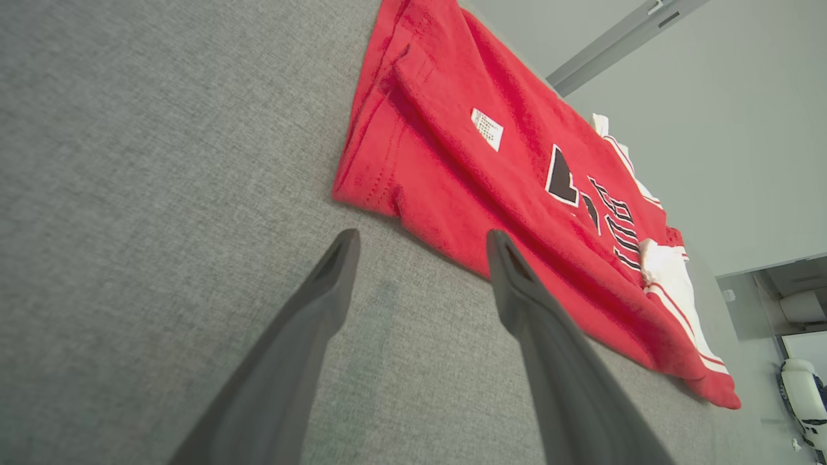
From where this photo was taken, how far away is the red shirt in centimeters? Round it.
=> 16 cm.
